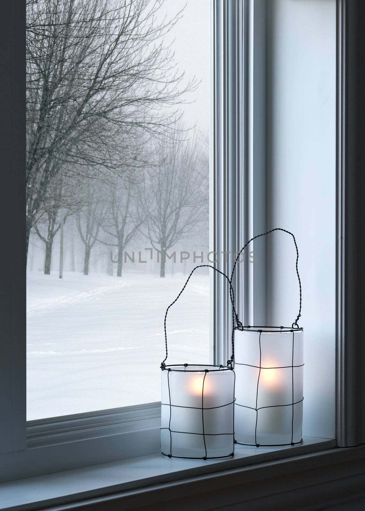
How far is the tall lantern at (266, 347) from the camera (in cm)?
205.6
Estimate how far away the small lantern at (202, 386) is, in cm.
199.6
